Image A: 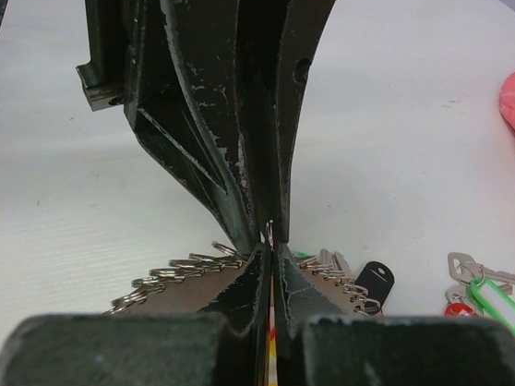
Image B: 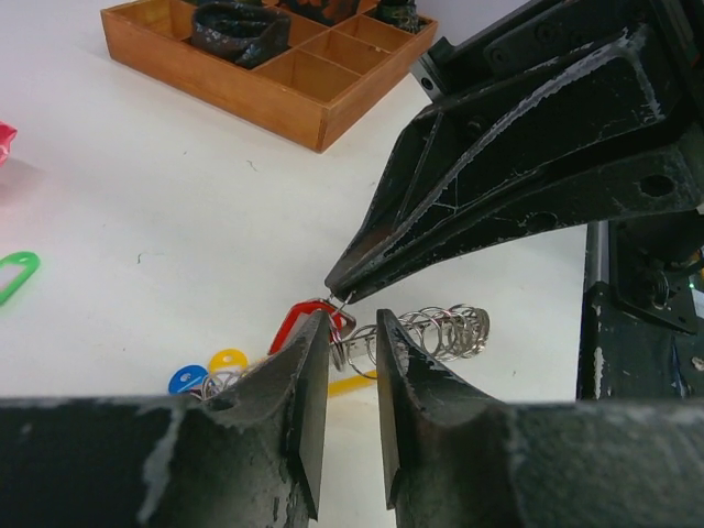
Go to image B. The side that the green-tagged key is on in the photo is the left.
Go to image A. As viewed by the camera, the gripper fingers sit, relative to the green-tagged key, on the left.
